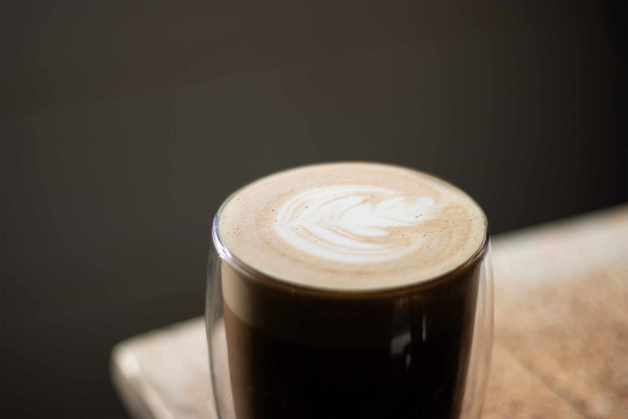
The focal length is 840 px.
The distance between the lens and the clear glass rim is 24.0 cm.
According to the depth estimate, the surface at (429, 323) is 25.2 cm from the camera.
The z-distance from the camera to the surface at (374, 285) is 24.1 cm.
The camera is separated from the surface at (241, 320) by 26.3 cm.
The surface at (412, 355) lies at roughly 25.4 cm from the camera.
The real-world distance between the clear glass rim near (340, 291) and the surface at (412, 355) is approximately 3.3 cm.
